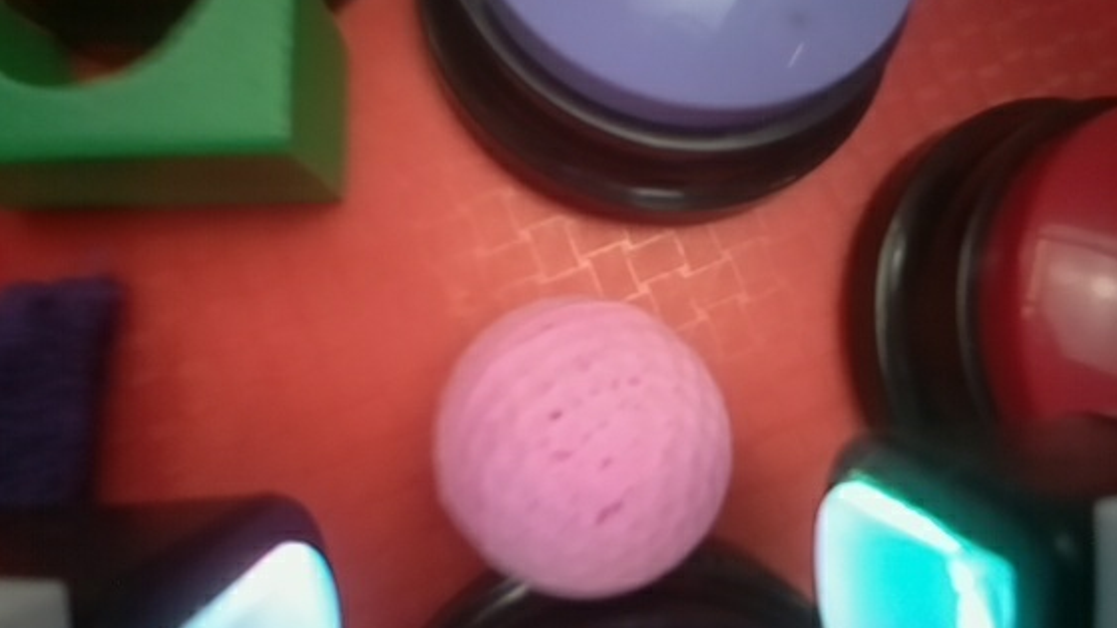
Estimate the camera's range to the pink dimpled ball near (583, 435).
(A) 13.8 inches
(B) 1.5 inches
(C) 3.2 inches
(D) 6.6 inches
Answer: C
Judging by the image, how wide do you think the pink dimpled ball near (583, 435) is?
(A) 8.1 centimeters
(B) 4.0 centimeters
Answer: B
